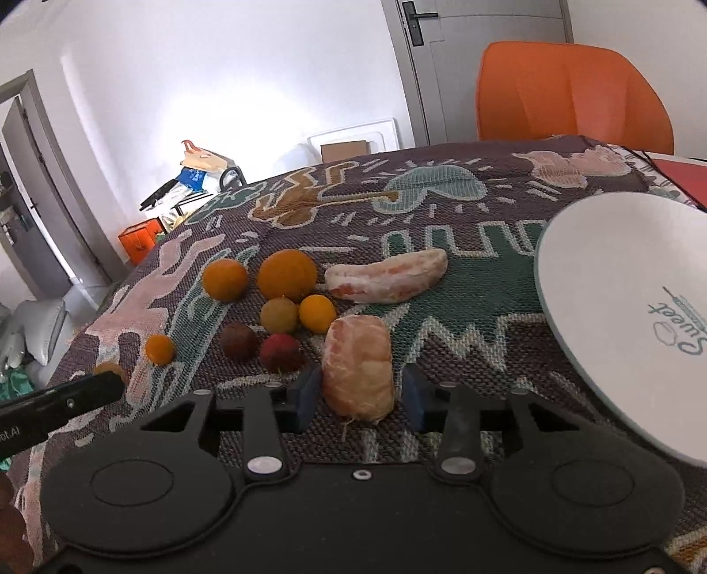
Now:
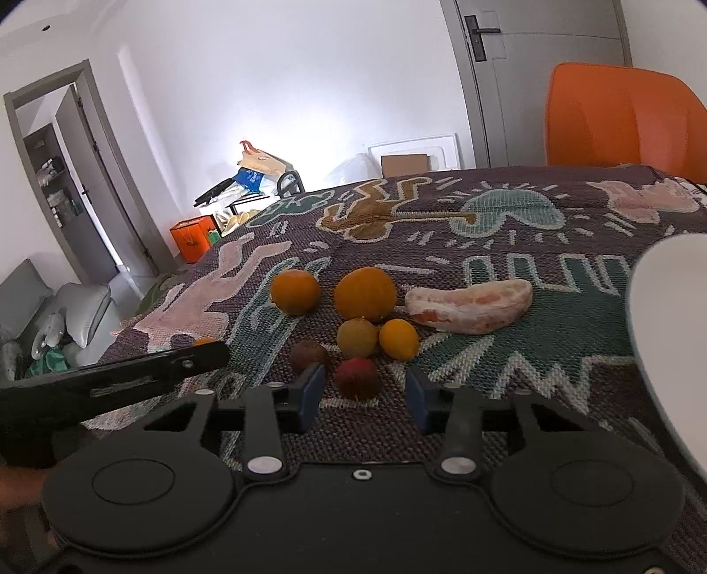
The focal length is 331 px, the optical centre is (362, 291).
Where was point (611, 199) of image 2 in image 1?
[536, 168]
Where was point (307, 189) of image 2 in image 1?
[246, 182]
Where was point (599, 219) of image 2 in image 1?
[522, 187]
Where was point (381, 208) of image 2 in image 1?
[308, 194]
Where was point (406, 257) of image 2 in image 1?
[329, 238]
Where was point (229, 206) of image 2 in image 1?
[174, 207]
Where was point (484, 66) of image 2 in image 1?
[422, 50]
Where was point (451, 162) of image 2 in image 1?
[390, 146]
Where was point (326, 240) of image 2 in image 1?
[256, 230]
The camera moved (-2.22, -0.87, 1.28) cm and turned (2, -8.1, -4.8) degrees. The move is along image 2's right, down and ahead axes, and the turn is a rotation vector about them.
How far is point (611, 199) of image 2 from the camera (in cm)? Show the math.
Match in image 1: (536, 168)
Lens distortion: too large to triangulate
Estimated depth: about 25.7 cm
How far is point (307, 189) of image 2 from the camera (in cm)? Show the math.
Match in image 1: (246, 182)
Lens distortion: too large to triangulate
Estimated depth: about 187.6 cm
